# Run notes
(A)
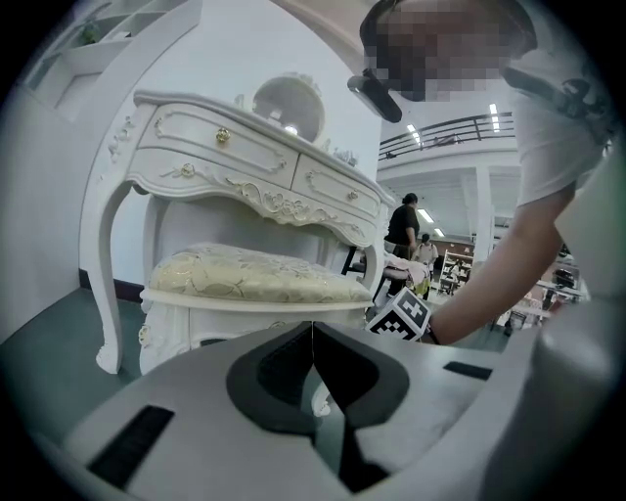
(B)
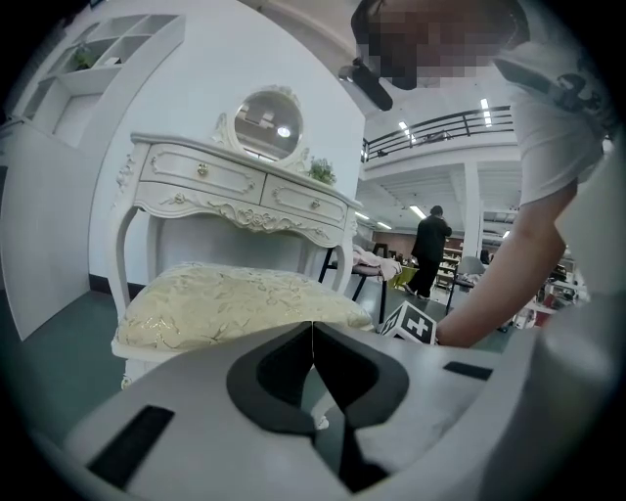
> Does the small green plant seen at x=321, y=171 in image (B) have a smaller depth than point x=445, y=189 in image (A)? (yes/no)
Yes
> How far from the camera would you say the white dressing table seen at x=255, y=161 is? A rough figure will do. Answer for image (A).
318 mm
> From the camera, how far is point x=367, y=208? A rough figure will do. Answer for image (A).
514 mm
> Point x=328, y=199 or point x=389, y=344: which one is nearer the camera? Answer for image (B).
Point x=389, y=344
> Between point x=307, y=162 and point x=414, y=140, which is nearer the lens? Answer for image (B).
Point x=307, y=162
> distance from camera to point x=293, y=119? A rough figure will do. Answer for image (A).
729 mm
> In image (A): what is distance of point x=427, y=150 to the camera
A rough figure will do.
2286 mm
